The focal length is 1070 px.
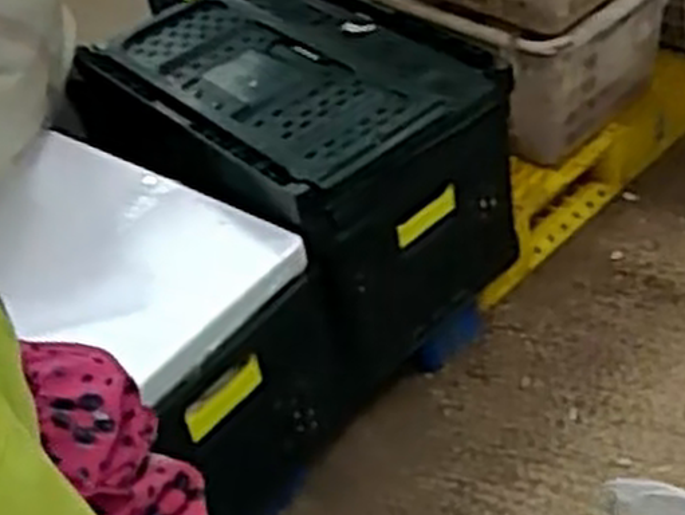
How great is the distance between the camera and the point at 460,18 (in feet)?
5.940

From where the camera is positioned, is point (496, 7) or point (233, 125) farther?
point (496, 7)

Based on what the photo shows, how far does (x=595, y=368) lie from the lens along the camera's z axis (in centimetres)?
180.3

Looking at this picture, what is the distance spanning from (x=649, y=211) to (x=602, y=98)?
26.1cm

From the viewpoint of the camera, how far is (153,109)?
156.4 cm

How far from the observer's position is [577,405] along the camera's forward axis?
5.795 feet

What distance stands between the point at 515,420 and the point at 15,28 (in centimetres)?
98.2

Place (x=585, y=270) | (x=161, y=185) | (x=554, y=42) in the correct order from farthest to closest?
(x=585, y=270) → (x=554, y=42) → (x=161, y=185)

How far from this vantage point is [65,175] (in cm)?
160.3

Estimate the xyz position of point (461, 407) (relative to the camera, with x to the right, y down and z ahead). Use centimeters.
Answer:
(20.1, 24.9, 179.4)

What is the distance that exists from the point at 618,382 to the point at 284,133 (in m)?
0.728

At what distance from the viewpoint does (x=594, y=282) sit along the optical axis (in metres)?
1.932

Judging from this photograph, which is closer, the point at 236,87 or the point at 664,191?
the point at 236,87

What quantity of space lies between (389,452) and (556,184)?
57.5 cm

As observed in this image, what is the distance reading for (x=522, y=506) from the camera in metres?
1.618

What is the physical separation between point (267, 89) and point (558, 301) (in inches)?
27.48

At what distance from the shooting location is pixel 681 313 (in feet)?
6.069

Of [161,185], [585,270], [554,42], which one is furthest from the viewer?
[585,270]

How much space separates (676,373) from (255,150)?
0.818 metres

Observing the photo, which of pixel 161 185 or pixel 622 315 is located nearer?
pixel 161 185

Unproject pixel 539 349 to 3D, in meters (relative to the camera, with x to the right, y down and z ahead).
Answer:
(0.345, 0.161, 1.856)

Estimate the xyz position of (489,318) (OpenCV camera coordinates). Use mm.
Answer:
(255, 105, 1837)

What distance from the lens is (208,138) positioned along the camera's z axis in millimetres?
1477
